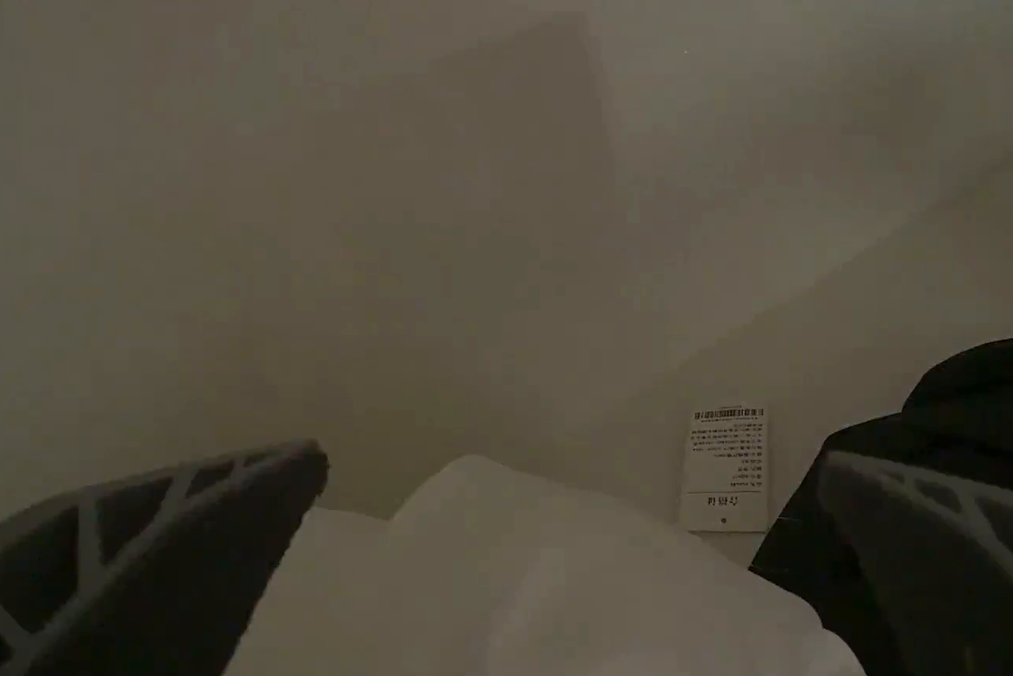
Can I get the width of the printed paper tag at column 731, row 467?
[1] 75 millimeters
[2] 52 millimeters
[2] 52 millimeters
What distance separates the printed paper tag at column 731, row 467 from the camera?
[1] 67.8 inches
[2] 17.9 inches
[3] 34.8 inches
[2] 17.9 inches
